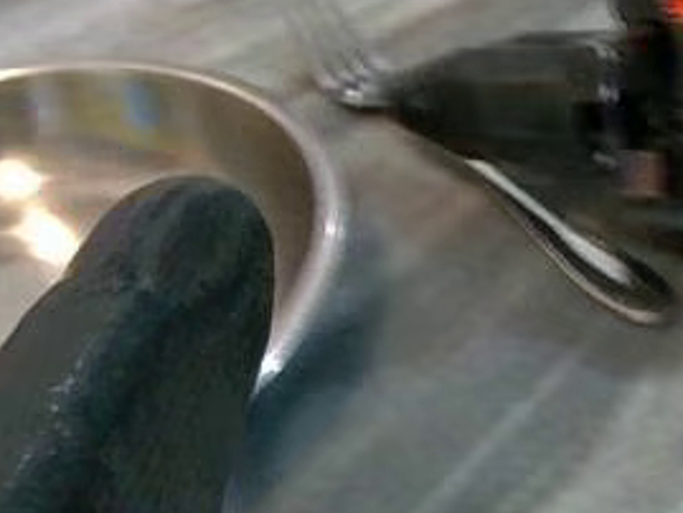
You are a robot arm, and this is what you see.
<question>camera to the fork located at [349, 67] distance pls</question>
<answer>32.6 centimetres</answer>
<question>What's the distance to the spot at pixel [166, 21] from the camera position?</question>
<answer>36.6 centimetres</answer>
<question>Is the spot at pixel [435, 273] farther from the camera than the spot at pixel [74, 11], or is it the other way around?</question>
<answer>the spot at pixel [74, 11]</answer>
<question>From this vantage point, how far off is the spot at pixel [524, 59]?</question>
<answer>24.3 centimetres</answer>
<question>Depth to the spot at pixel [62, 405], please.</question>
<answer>6.9 centimetres</answer>
